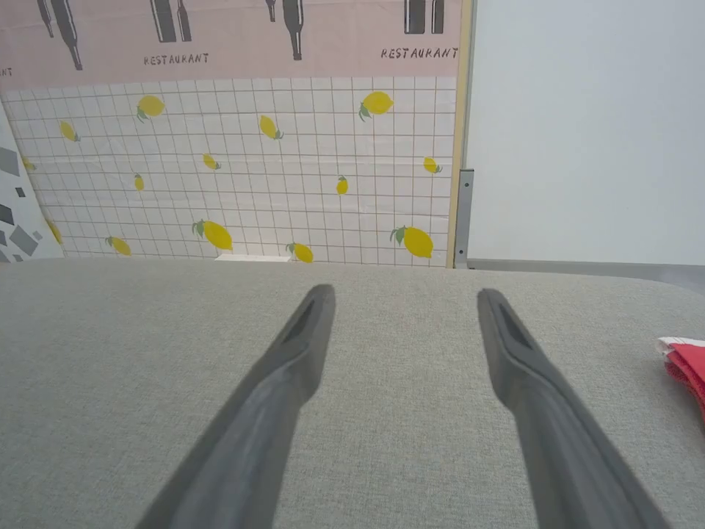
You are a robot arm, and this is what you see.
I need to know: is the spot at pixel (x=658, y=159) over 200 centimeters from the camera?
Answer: no
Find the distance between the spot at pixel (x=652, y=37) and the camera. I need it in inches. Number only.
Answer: 30.7
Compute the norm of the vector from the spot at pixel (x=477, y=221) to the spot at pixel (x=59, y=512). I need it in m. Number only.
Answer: 1.044
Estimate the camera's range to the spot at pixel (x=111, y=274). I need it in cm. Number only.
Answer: 51.4
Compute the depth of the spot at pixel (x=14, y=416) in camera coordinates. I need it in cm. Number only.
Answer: 28.8
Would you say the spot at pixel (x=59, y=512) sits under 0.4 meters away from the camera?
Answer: yes
